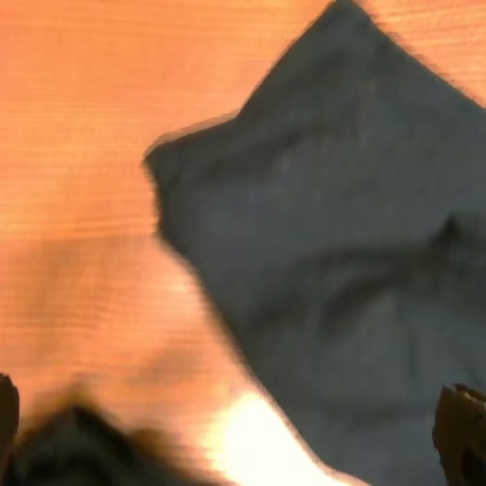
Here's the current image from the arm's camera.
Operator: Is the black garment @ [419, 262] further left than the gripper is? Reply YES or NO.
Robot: NO.
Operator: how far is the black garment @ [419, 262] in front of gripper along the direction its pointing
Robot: About 16.1 centimetres.
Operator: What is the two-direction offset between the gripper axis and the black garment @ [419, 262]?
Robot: Right by 11.4 centimetres / down by 5.4 centimetres.
